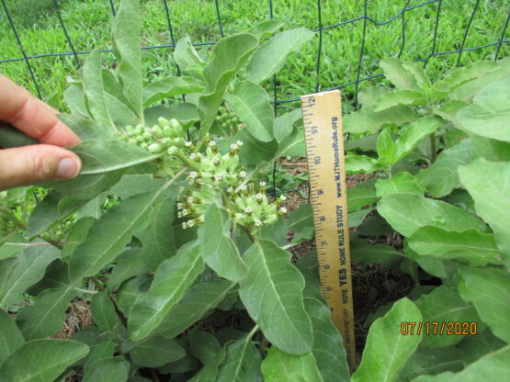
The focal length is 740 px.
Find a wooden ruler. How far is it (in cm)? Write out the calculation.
Position in the image: (329, 208)
Edge pixels: (318, 93), (351, 371)
Size in the image = sqrt((351 - 318)**2 + (371 - 93)**2) = 280 px
True size ~ 26.1 cm
Distance = focal length * true size / size in the image = 740 * 26.1 / 280 = 69.0 cm
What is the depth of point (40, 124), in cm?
61.2
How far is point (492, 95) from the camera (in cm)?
63.7
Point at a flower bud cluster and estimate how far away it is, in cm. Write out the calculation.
Position in the image: (156, 136)
Edge pixels: (121, 136), (183, 136)
Size in the image = 183 - 121 = 62 px
True size ~ 5.1 cm
Distance = focal length * true size / size in the image = 740 * 5.1 / 62 = 60.9 cm
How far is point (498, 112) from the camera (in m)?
0.628
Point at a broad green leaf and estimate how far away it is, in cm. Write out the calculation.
Position in the image: (276, 297)
Edge pixels: (255, 241), (297, 353)
Size in the image = sqrt((297 - 255)**2 + (353 - 241)**2) = 120 px
True size ~ 9.9 cm
Distance = focal length * true size / size in the image = 740 * 9.9 / 120 = 61.0 cm
